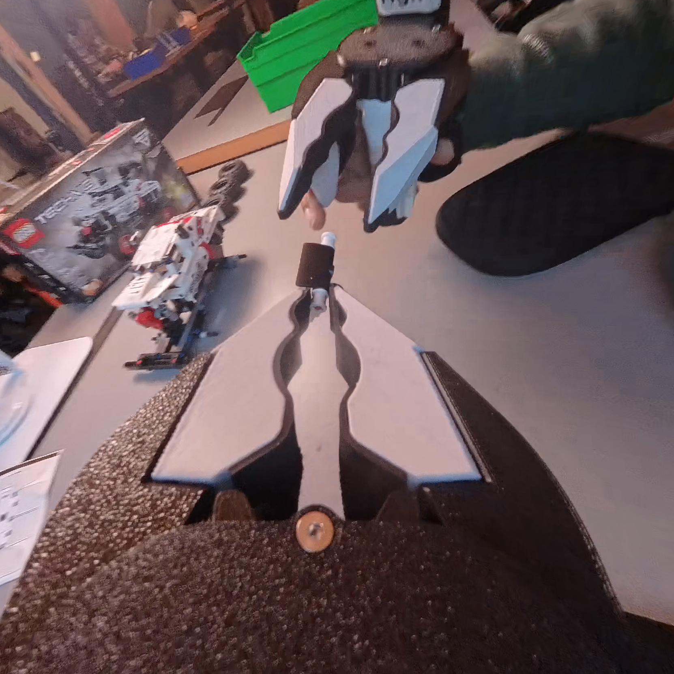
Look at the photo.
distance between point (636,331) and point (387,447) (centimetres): 23.3
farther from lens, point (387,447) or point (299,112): point (299,112)
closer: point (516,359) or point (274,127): point (516,359)
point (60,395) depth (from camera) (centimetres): 37.5
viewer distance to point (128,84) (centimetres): 240.8
